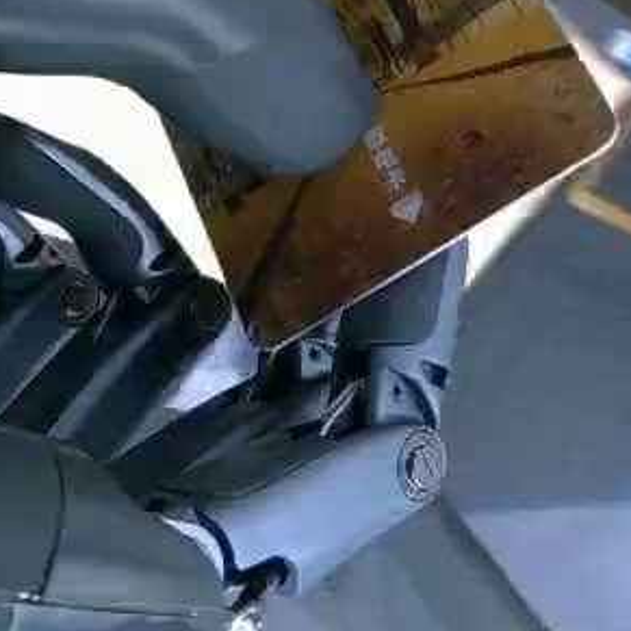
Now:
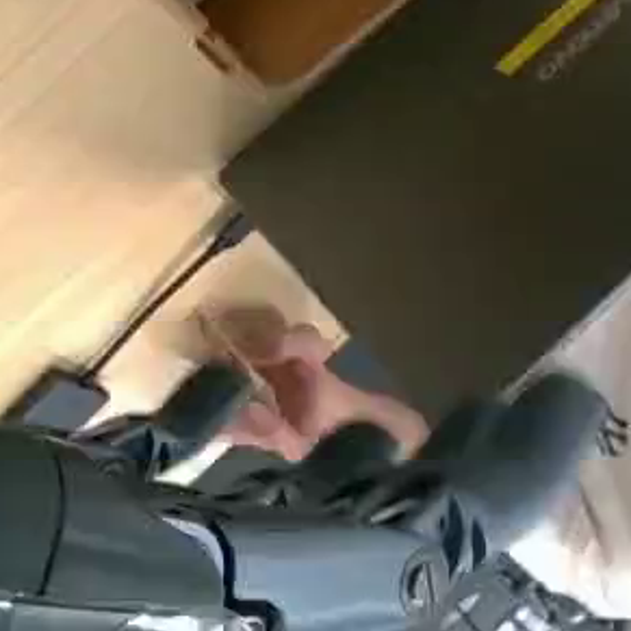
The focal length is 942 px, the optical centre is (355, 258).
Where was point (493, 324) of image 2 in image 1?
out of view
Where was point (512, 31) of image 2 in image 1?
out of view
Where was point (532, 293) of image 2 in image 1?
out of view
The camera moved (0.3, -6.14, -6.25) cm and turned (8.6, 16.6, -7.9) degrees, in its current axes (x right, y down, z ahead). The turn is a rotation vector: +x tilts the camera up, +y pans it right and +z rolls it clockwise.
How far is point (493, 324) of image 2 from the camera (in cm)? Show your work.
Same point in image 1: out of view, so can't triangulate
Depth by eye ≈ 37.8 cm
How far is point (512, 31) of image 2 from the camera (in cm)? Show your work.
Same point in image 1: out of view, so can't triangulate
Depth by eye ≈ 48.3 cm
